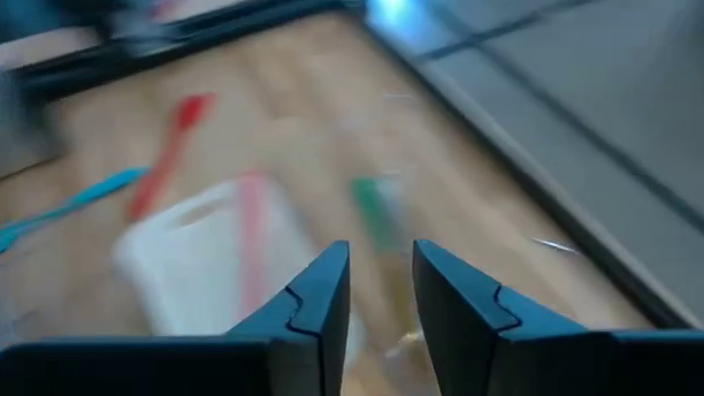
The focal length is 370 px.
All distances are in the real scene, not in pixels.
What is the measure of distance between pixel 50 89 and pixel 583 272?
726mm

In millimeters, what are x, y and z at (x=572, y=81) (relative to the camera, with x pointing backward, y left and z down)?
(-1832, -1093, -579)

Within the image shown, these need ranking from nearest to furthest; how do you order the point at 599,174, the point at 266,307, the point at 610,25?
the point at 266,307, the point at 599,174, the point at 610,25

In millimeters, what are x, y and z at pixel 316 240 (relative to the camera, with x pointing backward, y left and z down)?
(-412, 38, 46)

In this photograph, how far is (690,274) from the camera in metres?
1.28

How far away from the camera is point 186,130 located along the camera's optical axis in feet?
1.65

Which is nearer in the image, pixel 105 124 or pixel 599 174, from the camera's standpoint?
pixel 105 124

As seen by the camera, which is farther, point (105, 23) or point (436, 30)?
point (436, 30)

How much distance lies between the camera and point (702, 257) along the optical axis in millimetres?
1315

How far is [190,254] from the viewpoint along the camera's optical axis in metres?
0.39

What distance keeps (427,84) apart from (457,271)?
497 millimetres

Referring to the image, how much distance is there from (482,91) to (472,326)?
191.7cm

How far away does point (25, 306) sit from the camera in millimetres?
375

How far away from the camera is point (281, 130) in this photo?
0.50m

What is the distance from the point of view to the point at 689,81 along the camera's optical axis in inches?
71.30

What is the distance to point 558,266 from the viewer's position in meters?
0.39

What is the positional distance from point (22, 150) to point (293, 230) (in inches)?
13.65

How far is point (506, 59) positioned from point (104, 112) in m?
1.91

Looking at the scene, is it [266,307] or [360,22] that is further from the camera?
[360,22]

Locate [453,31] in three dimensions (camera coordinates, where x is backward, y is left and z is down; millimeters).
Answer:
(-2060, -567, -924)

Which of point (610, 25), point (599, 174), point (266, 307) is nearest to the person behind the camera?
point (266, 307)

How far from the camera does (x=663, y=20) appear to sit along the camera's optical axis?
207.7cm

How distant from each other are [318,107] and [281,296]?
1.568 feet
